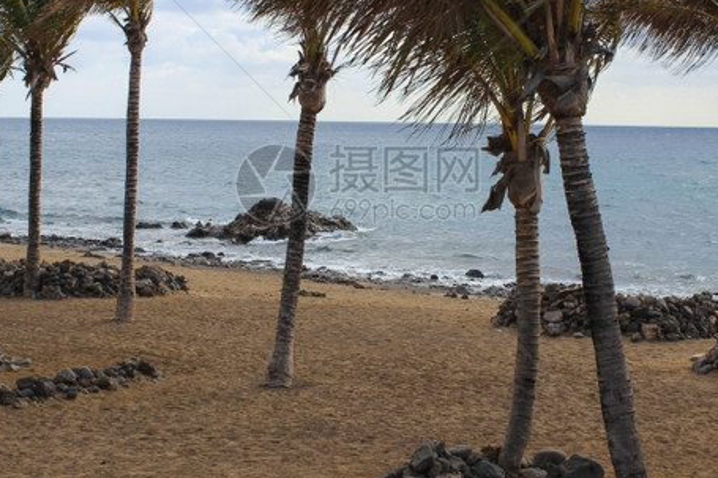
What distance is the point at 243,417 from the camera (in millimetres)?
10731

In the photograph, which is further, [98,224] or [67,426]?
[98,224]

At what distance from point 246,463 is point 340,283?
19.0 metres

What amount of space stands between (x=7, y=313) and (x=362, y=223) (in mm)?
32402

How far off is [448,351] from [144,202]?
48.6m

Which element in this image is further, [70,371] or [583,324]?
[583,324]

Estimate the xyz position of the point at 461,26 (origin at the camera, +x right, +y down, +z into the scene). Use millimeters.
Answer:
(677, -1408, 6386)

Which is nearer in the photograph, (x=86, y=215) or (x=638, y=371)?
(x=638, y=371)

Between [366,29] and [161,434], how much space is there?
5106mm

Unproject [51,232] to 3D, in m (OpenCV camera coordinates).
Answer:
(-13.65, -0.30, 43.35)

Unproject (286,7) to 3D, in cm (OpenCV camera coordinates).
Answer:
(-78, -248, 1032)

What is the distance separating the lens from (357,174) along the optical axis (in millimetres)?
74714

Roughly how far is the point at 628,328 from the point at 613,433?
1068 centimetres

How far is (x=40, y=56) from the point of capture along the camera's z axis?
60.6 ft

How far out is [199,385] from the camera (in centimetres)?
1233

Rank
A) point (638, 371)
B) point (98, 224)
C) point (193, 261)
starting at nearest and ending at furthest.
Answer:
point (638, 371), point (193, 261), point (98, 224)

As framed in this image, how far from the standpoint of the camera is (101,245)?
35621mm

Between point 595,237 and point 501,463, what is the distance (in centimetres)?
248

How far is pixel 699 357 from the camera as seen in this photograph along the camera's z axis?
13.6 metres

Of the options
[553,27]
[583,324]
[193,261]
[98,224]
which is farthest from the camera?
[98,224]

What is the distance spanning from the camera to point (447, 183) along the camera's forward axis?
2960 inches

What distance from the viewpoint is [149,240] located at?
41.3 meters

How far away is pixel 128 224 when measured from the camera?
16.5 meters
